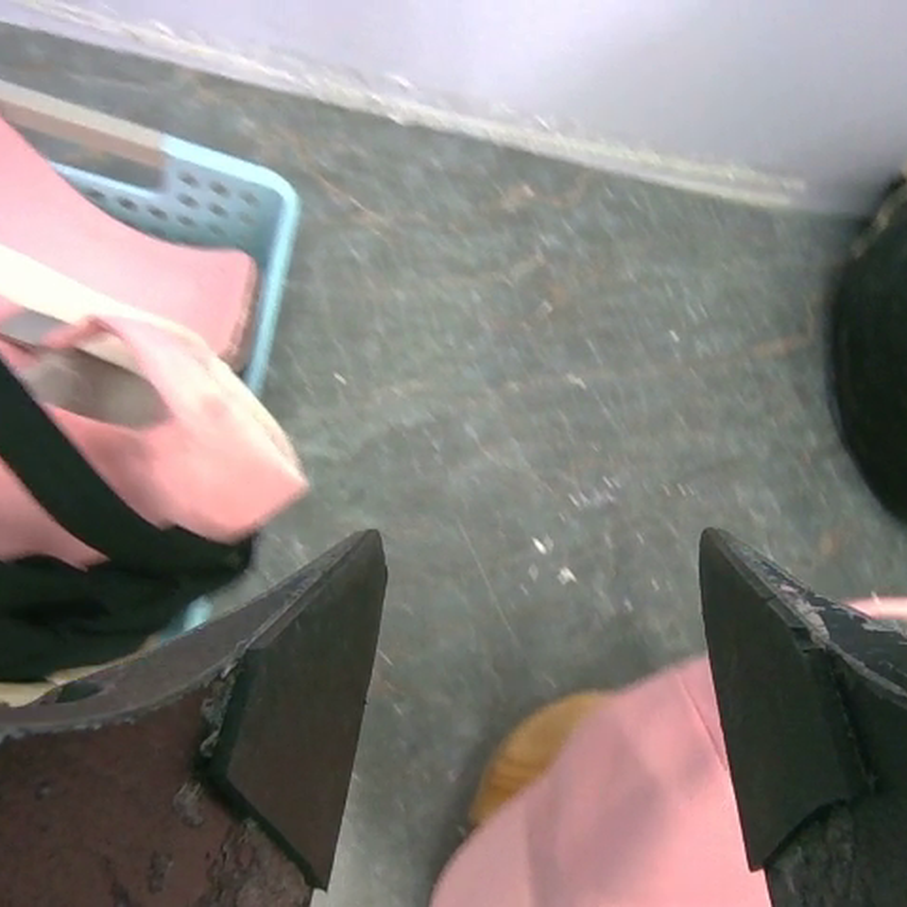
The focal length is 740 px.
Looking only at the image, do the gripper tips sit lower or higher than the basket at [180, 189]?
Lower.

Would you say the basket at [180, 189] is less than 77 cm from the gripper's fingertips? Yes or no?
Yes.

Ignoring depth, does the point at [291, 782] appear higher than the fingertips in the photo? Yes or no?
No.

